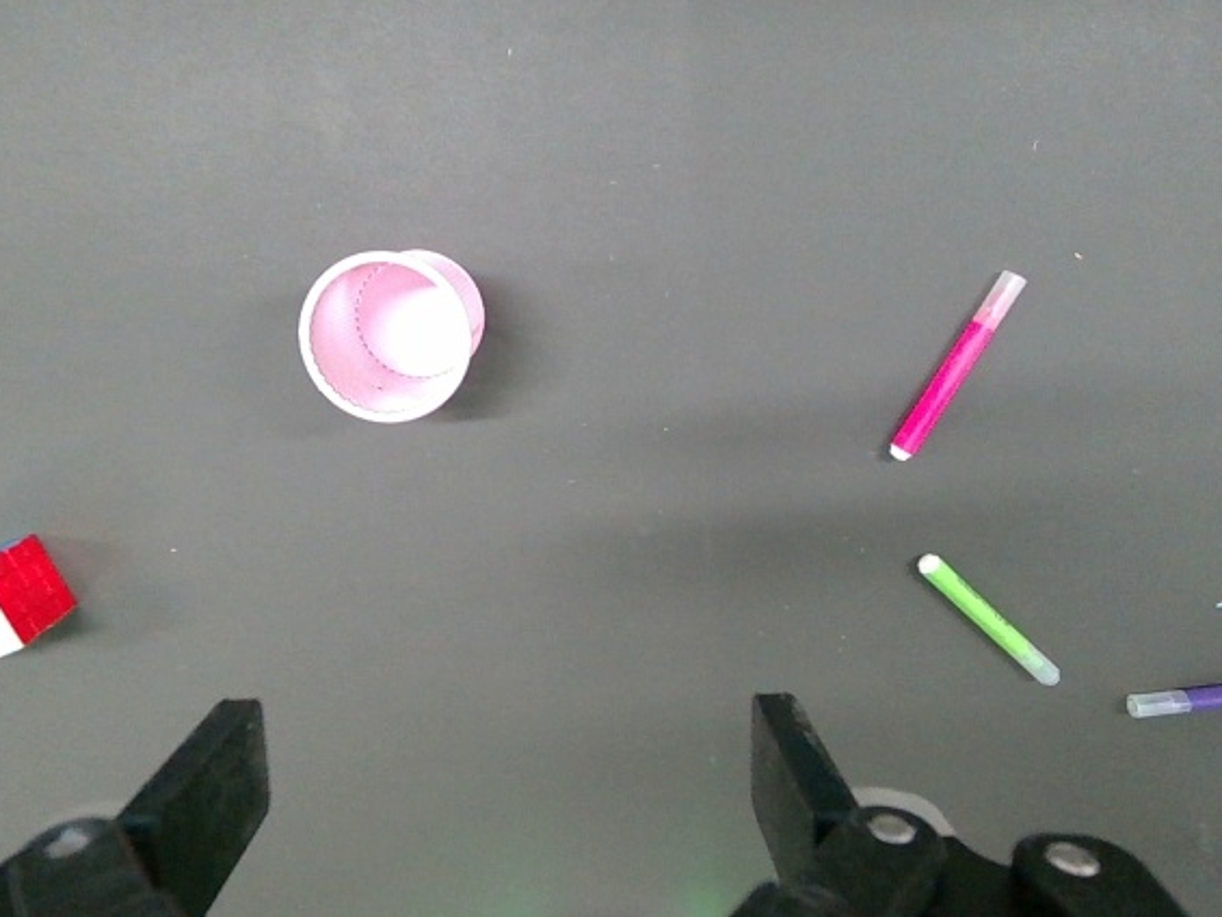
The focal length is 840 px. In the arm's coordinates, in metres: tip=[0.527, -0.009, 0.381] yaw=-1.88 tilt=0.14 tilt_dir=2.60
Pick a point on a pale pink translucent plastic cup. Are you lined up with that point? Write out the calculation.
Pale pink translucent plastic cup: pixel (392, 323)
Where the gripper would land: (568, 396)
Gap right in the image ≈ -0.110 m
Gap up in the image ≈ 0.050 m
Image right, in the arm's axes = (cos(yaw), sin(yaw)) = (cos(-1.88), sin(-1.88)) = (-0.304, -0.953)
Image up, in the arm's axes = (-sin(yaw), cos(yaw)) = (0.953, -0.304)
Move = gap right × image right + gap up × image up = -0.110 × (-0.304, -0.953) + 0.050 × (0.953, -0.304) = (0.081, 0.090) m
Goal = tip + move = (0.527, -0.009) + (0.081, 0.090) = (0.608, 0.081) m
Length of the move = √(0.081² + 0.090²) = 0.121 m
Lined up (within 0.02 m)? 0.121 ≥ 0.02, so no
